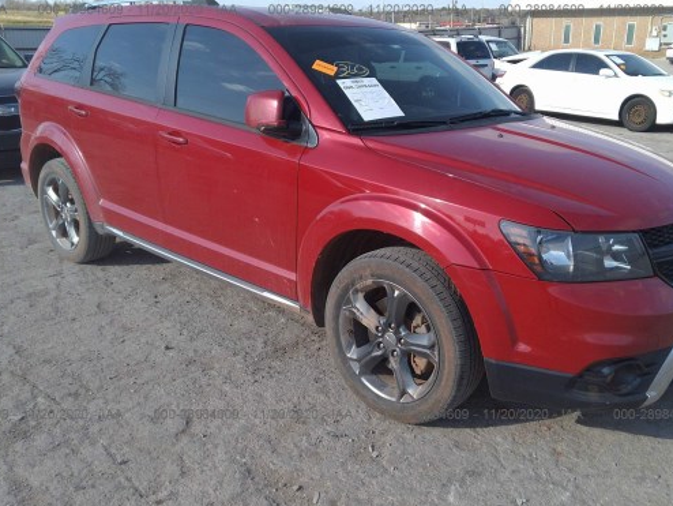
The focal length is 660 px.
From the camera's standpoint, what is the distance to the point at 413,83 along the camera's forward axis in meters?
3.70

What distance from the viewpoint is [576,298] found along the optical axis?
246 centimetres

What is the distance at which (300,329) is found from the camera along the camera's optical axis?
4.03 meters

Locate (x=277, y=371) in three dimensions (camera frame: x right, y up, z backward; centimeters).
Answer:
(-31, -63, -355)

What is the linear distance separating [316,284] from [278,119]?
2.71 feet

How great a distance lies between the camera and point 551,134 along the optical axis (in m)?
3.49

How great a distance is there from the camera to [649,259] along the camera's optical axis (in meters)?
2.57

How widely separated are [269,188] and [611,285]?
170 cm

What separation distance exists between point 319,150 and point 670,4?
51.4 m

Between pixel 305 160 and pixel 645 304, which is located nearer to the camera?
pixel 645 304

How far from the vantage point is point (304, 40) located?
3547 mm

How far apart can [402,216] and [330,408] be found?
1.04 metres

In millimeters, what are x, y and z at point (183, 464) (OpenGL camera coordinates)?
(-641, -887, -2828)

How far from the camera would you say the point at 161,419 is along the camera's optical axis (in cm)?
314

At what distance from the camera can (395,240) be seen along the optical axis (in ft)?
10.2

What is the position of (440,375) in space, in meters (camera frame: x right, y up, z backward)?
(0.45, -0.53, -2.83)

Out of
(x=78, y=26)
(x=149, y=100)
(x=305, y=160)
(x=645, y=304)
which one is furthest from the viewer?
(x=78, y=26)

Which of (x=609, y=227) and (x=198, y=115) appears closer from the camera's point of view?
(x=609, y=227)

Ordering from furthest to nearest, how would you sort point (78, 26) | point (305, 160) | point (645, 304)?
1. point (78, 26)
2. point (305, 160)
3. point (645, 304)

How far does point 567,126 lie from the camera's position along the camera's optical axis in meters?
3.93

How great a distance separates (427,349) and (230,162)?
1.44 metres

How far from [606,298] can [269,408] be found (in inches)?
65.2

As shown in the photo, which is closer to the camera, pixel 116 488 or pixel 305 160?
pixel 116 488
